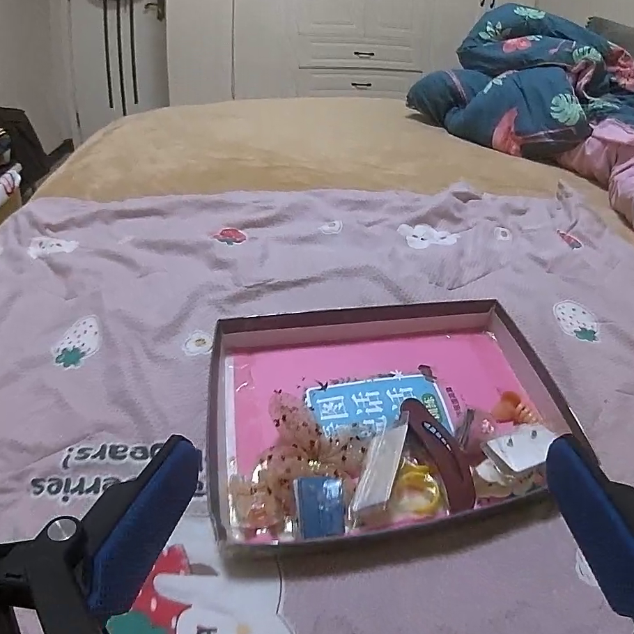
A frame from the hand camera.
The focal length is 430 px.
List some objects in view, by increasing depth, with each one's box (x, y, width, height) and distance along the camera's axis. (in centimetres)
- small blue box: [294, 477, 52, 62], 27.1 cm
- yellow ring: [396, 466, 46, 50], 31.2 cm
- white paper tag: [483, 424, 73, 53], 31.4 cm
- shallow open box: [206, 300, 383, 253], 42.2 cm
- white drawer cabinet: [298, 37, 121, 34], 218.6 cm
- white drawer cabinet: [297, 68, 123, 31], 230.4 cm

